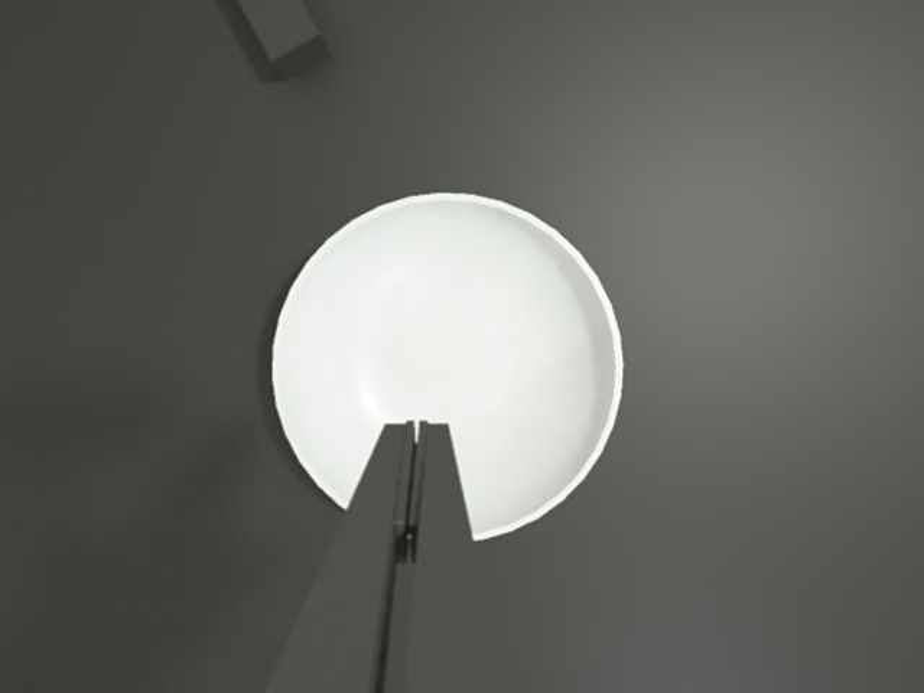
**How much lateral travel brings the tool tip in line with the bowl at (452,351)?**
Right by 2 millimetres.

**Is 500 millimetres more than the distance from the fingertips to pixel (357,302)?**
Yes.

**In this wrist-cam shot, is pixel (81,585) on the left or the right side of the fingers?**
Left.

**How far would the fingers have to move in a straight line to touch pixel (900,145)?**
Roughly 338 millimetres.

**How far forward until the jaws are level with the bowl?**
Roughly 191 millimetres.

